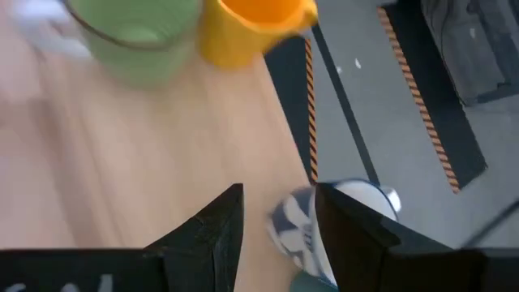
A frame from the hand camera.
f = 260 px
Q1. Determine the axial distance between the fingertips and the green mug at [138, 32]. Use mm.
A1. About 85 millimetres

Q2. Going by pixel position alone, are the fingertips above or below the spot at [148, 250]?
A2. Above

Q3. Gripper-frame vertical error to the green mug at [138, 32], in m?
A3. 0.066 metres up

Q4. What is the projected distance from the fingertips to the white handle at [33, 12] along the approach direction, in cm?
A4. About 8.6 centimetres

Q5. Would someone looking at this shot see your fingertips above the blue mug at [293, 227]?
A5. Yes

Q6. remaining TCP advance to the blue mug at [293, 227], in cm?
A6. About 7.6 centimetres

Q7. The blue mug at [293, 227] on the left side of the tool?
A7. No

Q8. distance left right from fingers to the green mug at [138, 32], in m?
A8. 0.086 metres to the left

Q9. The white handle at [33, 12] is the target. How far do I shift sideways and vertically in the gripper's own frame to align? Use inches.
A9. 5.9 inches to the left and 3.0 inches up

